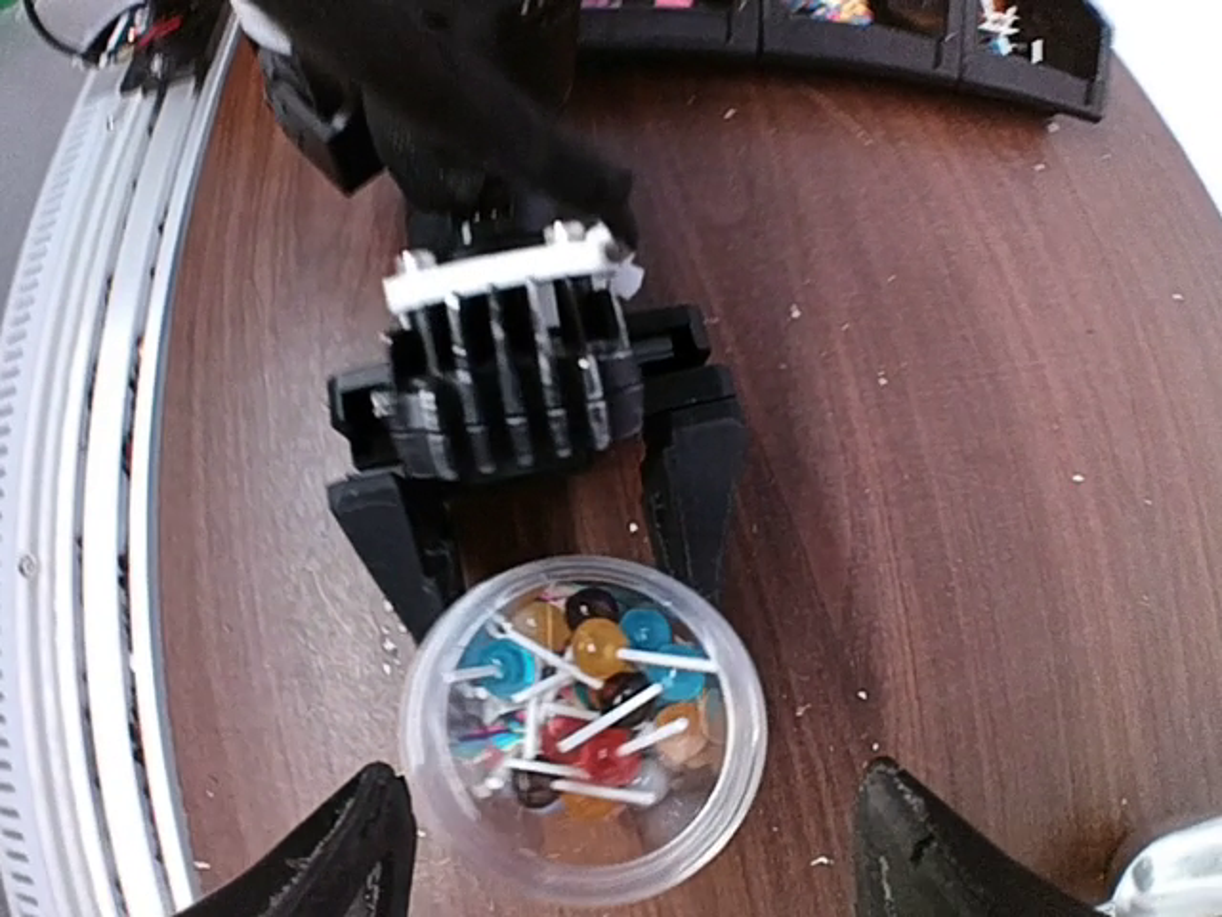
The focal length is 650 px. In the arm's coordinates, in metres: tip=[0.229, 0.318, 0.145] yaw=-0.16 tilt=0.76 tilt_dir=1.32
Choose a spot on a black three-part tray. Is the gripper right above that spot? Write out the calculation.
Black three-part tray: pixel (936, 42)
Going straight down, the gripper lands at: (613, 758)
Gap right in the image ≈ 0.184 m
Gap up in the image ≈ 0.325 m
Image right, in the arm's axes = (cos(yaw), sin(yaw)) = (cos(-0.16), sin(-0.16)) = (0.987, -0.159)
Image up, in the arm's axes = (-sin(yaw), cos(yaw)) = (0.159, 0.987)
Move = gap right × image right + gap up × image up = 0.184 × (0.987, -0.159) + 0.325 × (0.159, 0.987) = (0.233, 0.292) m
Target = tip + move = (0.229, 0.318) + (0.233, 0.292) = (0.462, 0.610) m
Distance to move = √(0.233² + 0.292²) = 0.374 m
Lined up (within 0.02 m)? 0.374 ≥ 0.02, so no
